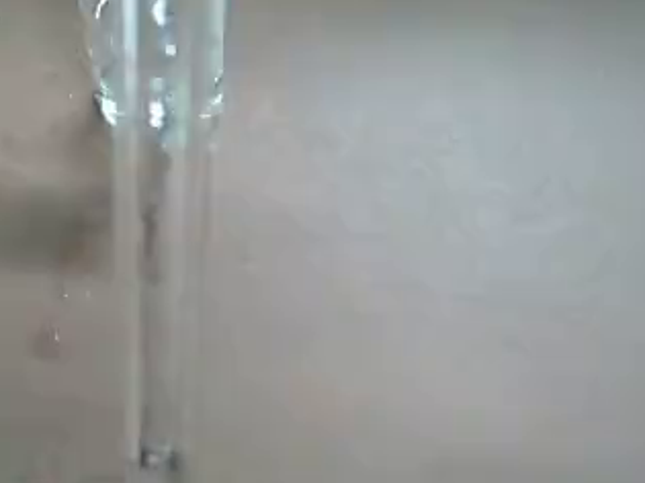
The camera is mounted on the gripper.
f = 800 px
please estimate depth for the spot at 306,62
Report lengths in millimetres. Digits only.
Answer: 387
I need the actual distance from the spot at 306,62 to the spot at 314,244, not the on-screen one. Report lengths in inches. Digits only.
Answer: 3.9
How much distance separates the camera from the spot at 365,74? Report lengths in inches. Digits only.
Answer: 15.2
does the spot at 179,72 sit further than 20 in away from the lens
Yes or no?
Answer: No.
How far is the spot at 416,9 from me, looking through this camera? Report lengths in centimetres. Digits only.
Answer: 41.1
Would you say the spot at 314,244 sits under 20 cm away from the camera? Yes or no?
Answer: No.
